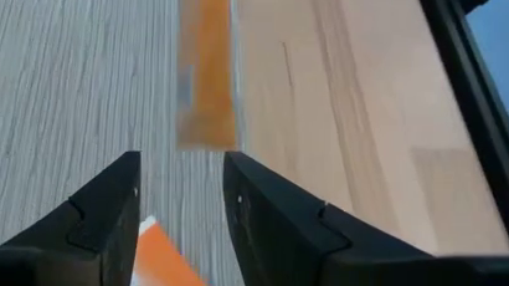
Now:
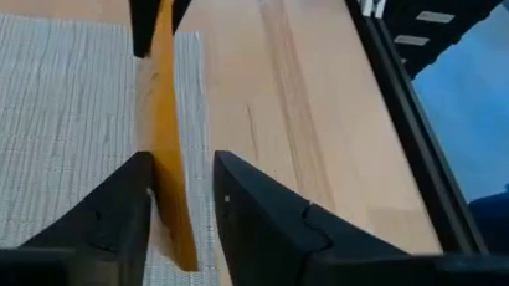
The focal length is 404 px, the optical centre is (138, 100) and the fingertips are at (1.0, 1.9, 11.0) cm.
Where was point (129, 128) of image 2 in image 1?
[159, 60]
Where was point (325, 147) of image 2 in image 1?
[367, 85]
